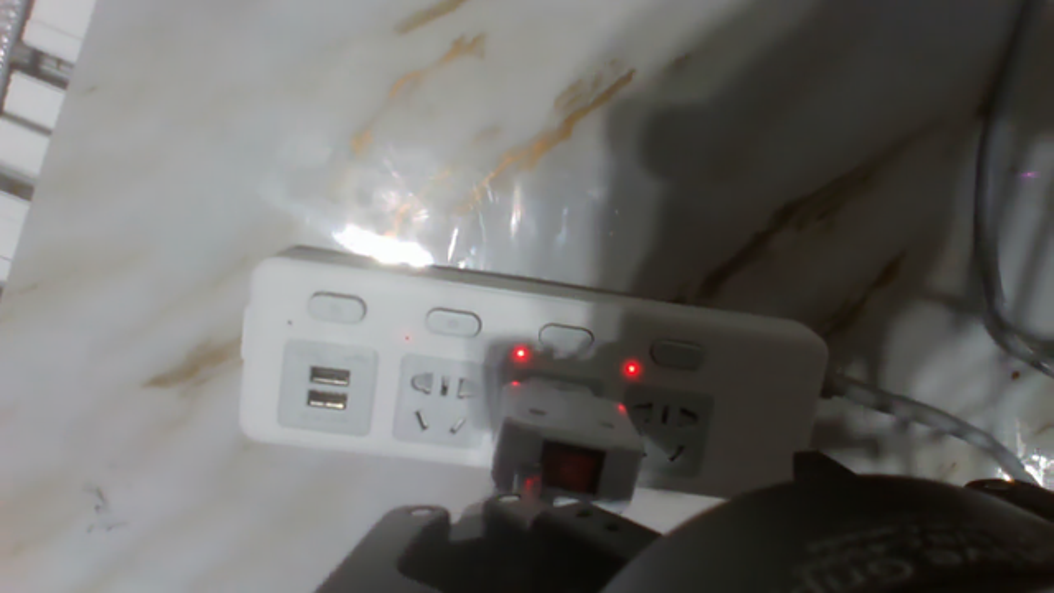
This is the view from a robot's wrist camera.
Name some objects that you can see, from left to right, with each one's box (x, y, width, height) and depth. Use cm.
white power strip: [240, 247, 587, 249], 27.0 cm
white plug adapter: [491, 379, 153, 123], 21.1 cm
gray power cable: [827, 376, 209, 108], 31.6 cm
gray power cable: [973, 0, 81, 377], 31.5 cm

